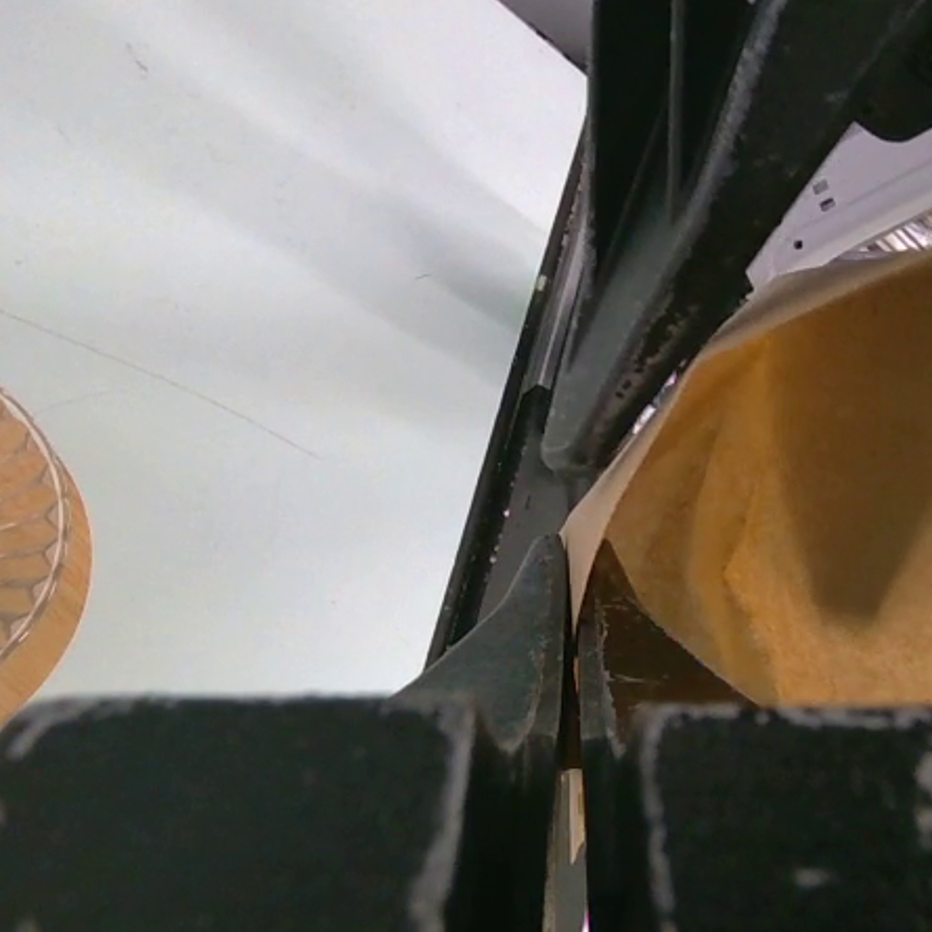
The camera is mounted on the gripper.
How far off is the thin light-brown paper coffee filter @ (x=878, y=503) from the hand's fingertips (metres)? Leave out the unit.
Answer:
0.055
